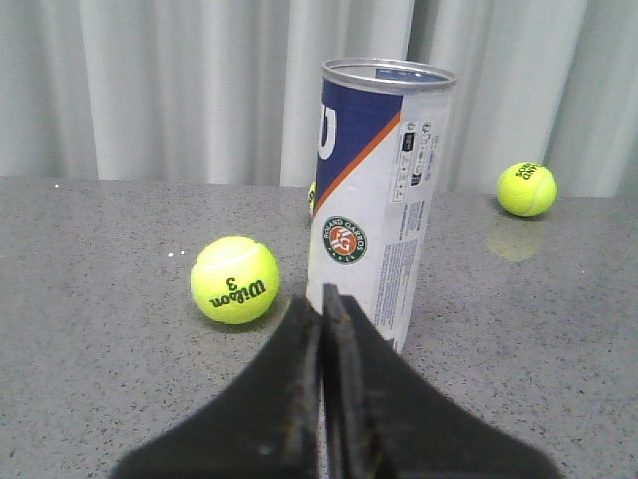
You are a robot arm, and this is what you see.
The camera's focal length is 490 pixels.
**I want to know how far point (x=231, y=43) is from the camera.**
55.7 centimeters

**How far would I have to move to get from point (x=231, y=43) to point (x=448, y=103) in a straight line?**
37.7 centimeters

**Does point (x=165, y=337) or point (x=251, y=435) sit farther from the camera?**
point (x=165, y=337)

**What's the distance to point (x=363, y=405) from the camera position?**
7.3 centimeters

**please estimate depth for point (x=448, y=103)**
25.7 centimeters

